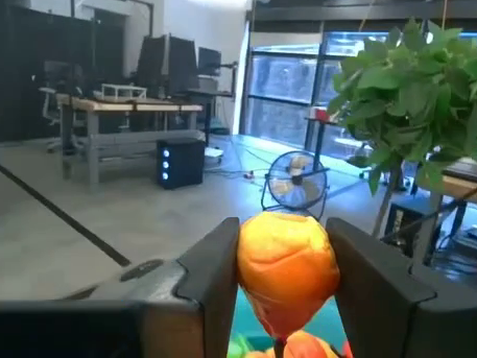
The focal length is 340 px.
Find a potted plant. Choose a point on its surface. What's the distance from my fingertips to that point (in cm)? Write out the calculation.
Where the fingertips would meet: pixel (288, 232), depth: about 11.0 cm
Potted plant: pixel (433, 81), depth: about 33.2 cm
Ahead = object depth - fingertip depth = 33.2 - 11.0 = 22.2 cm
Right of the fingertips: about 16.5 cm
Down from the fingertips: about -11.0 cm
Total distance = sqrt(ahead^2 + right^2 + down^2) = sqrt(22.2^2 + 16.5^2 + (-11.0)^2) = 29.8 cm
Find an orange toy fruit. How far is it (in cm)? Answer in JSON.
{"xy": [285, 264], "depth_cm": 8.5}
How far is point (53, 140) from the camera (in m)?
4.128
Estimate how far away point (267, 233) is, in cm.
8.9
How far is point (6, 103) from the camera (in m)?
3.771
